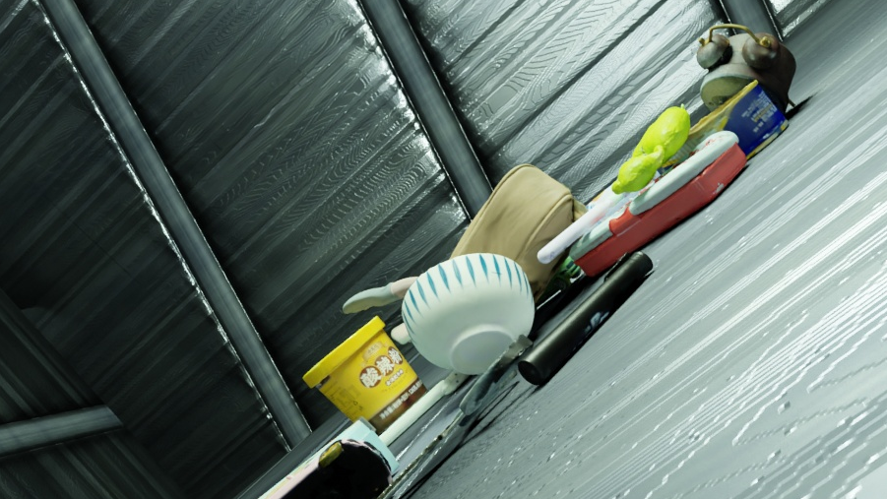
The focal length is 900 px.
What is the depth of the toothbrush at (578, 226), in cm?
84.6
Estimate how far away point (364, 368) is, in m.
1.063
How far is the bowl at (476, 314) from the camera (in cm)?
78.7
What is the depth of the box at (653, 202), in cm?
80.7
